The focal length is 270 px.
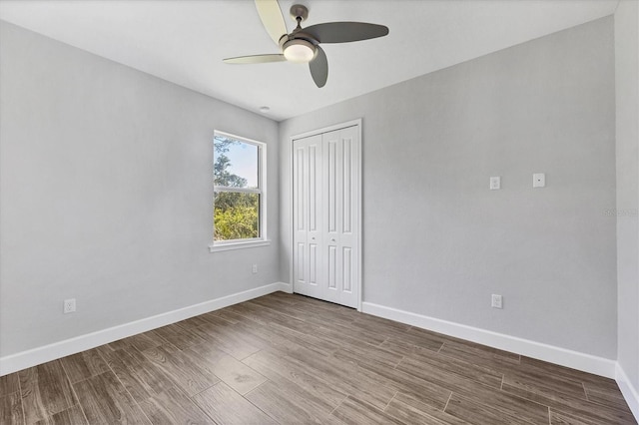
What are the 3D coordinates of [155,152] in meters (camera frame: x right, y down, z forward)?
(-1.71, -0.63, 2.86)

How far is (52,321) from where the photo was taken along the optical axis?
7.32 ft

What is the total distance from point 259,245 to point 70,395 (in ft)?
7.77

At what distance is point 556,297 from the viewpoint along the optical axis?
7.13 feet

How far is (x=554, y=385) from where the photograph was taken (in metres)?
1.89

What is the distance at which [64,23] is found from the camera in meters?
2.08

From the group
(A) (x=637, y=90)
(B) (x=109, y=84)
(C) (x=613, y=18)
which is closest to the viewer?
(A) (x=637, y=90)

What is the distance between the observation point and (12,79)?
2068mm

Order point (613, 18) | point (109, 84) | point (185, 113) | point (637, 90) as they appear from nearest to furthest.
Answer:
point (637, 90) < point (613, 18) < point (109, 84) < point (185, 113)

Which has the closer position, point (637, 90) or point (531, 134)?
point (637, 90)

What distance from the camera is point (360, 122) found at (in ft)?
10.8

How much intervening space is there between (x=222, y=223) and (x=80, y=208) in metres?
1.45

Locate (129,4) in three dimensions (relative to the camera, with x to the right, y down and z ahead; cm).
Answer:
(-130, -143, 188)

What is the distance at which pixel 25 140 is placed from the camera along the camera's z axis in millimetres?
2119

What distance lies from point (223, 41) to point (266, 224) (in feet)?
7.91

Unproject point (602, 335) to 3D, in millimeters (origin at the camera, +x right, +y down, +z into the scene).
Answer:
(2081, 907, 2014)

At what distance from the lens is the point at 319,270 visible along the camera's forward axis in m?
3.73

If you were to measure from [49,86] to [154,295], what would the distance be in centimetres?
205

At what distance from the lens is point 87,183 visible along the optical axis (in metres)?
2.41

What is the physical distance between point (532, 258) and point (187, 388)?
111 inches

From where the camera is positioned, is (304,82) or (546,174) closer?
(546,174)

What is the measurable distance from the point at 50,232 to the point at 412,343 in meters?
3.23

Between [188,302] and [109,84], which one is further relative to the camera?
[188,302]
